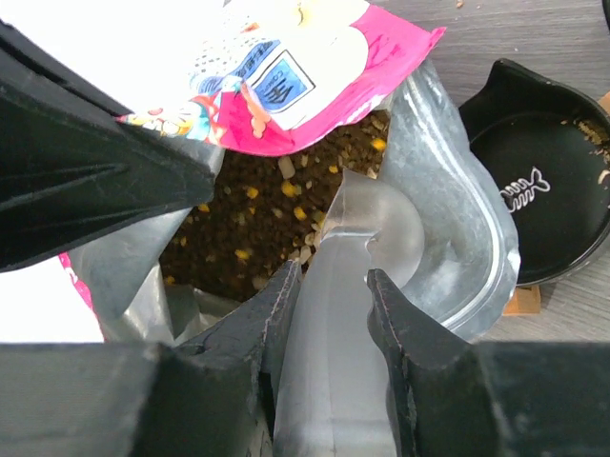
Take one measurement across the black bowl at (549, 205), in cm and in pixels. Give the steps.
Physical size ~ 11.6 cm
Edges: (520, 65), (588, 260)
Size in the image = sqrt((588 - 520)**2 + (260 - 65)**2) = 207 px
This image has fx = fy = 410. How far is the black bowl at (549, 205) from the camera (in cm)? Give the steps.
Depth = focal length * physical size / size in the image = 410 * 11.6 / 207 = 23.0 cm
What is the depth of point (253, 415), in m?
0.063
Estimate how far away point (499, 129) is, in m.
0.284
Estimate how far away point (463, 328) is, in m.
0.176
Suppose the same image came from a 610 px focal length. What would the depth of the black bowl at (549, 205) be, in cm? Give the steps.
Depth = focal length * physical size / size in the image = 610 * 11.6 / 207 = 34.2 cm
